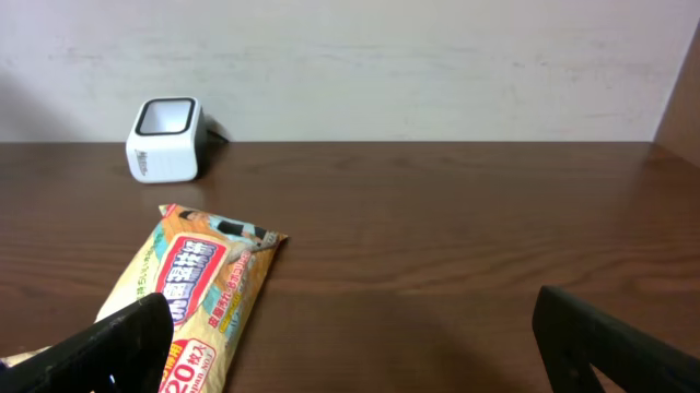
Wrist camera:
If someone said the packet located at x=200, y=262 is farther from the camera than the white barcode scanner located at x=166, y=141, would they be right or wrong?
wrong

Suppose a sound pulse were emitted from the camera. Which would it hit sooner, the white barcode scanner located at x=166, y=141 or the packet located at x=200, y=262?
the packet

